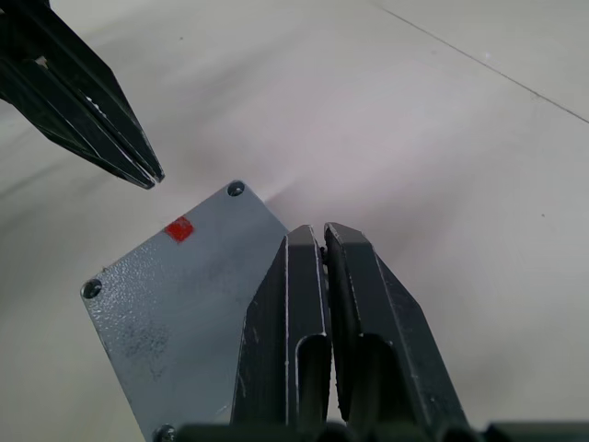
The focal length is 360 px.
> The spot at pixel [325, 376] vs the spot at pixel [367, 185], which is nearer the lens?
The spot at pixel [325, 376]
> How far apart, point to point, are the spot at pixel [367, 185] and the spot at pixel [325, 376]? Write numbers in words.
Fifteen centimetres
> How far apart, point to point, are the spot at pixel [238, 141] and the spot at pixel [488, 56]? Write numbers in words.
Eighteen centimetres
> Straight-line distance, the spot at pixel [130, 260] to the spot at pixel [202, 305]? Write numbers in words.
Four centimetres
> Compute the depth of the spot at pixel [319, 280] in camera coordinates. Write numbers in words.
Seven centimetres
> The spot at pixel [202, 305] is how far from the camera? Write numbers in words.
Twelve centimetres
> Compare the depth of the spot at pixel [130, 260] and the spot at pixel [238, 141]. Which is farther?
The spot at pixel [238, 141]
> What's the camera depth reading for the spot at pixel [488, 56]? Write numbers in words.
Twenty-four centimetres
